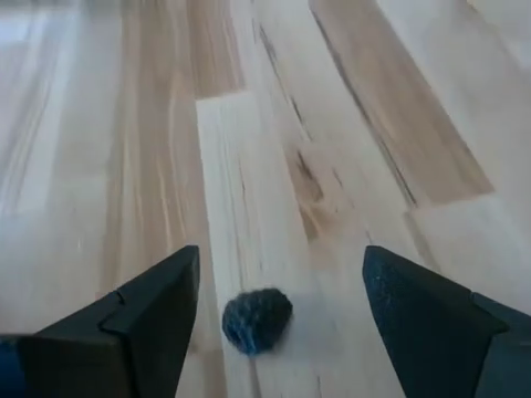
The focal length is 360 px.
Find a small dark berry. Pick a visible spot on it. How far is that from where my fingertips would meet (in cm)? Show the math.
Where the fingertips would meet: pixel (290, 264), depth ≈ 11.0 cm
Small dark berry: pixel (257, 321), depth ≈ 12.7 cm
Forward = object depth − fingertip depth = 12.7 − 11.0 = 1.7 cm
Right of the fingertips ≈ -1.0 cm
Down from the fingertips ≈ 2.3 cm
Distance = √(forward² + right² + down²) = √(1.7² + (-1.0)² + 2.3²) = 3.0 cm
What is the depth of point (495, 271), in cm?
14.3
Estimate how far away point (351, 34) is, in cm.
23.1
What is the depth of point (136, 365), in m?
0.061
